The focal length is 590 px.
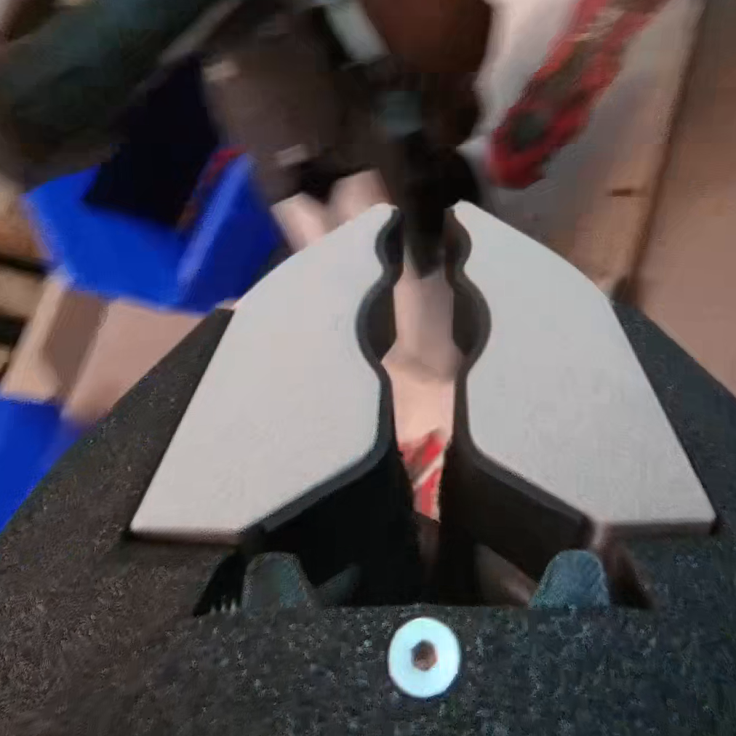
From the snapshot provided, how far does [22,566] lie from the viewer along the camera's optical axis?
70 millimetres

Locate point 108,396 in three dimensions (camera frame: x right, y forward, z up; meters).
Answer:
(-0.205, 0.507, -0.014)

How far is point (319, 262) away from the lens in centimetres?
10.6

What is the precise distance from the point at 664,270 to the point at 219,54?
0.568 ft

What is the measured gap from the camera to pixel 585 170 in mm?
218

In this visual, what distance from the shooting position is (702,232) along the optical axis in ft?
0.61

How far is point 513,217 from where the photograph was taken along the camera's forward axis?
241 mm

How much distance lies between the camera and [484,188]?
0.834 ft

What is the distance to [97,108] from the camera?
143mm

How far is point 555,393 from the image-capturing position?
80mm

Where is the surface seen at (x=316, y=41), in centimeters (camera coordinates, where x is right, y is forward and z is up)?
(-1.5, 16.0, 9.8)

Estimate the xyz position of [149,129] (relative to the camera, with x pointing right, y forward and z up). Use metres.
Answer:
(-0.157, 0.415, 0.176)

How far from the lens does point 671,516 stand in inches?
2.60
